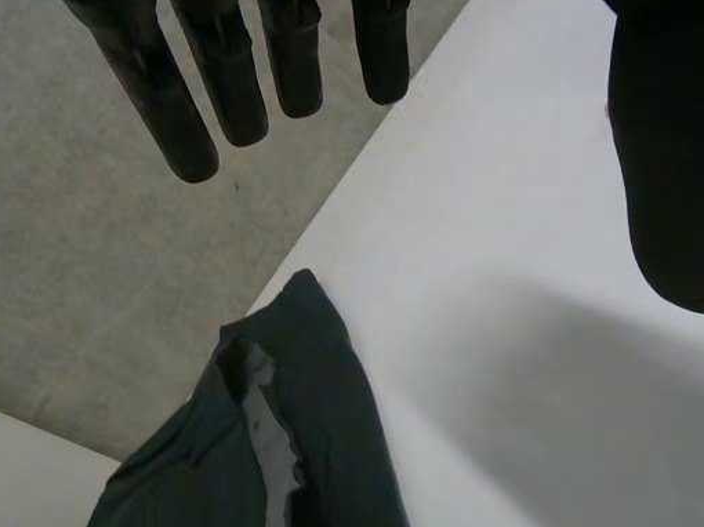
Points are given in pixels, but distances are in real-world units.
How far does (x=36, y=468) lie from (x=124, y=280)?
0.704 ft

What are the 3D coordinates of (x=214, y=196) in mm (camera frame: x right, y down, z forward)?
(-164, -81, 661)

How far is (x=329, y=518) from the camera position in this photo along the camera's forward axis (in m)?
0.291

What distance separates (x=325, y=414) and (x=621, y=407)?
0.200m

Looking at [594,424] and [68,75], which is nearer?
[594,424]

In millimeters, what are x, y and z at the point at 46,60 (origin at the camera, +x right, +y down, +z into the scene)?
(-319, -213, 580)

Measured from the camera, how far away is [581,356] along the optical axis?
237 millimetres

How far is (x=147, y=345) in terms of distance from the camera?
0.672m

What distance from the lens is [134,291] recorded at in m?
0.654

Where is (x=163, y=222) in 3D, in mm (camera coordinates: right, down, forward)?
(-220, -48, 649)

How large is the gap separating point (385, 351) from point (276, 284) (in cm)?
32.0

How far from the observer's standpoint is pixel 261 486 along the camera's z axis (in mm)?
347

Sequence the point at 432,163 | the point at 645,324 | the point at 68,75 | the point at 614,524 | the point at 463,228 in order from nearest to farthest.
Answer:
the point at 614,524 < the point at 645,324 < the point at 463,228 < the point at 432,163 < the point at 68,75

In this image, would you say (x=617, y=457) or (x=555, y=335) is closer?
(x=617, y=457)

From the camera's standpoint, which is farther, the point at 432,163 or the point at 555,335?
the point at 432,163

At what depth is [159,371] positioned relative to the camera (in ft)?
2.238

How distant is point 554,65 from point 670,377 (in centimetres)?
28.2

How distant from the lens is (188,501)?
38.4 centimetres

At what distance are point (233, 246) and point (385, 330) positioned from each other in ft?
1.156

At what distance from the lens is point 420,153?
51.9 cm

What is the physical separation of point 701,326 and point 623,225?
7.1 centimetres

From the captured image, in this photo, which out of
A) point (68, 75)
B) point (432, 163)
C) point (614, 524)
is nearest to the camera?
point (614, 524)

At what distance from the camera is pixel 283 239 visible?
2.292ft
